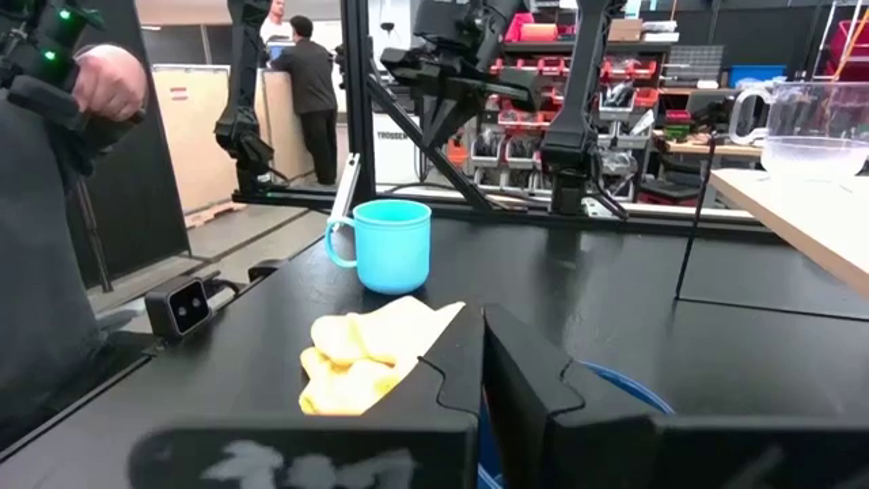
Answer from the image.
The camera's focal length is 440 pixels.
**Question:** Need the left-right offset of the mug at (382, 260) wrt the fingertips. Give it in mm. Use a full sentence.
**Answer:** I need to move sideways to line up with the mug at (382, 260), and the move is 72mm to the left.

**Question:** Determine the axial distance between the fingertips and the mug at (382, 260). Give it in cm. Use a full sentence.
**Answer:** Looking down the gripper's axis, the fingertips are behind the mug at (382, 260) by 35.3cm.

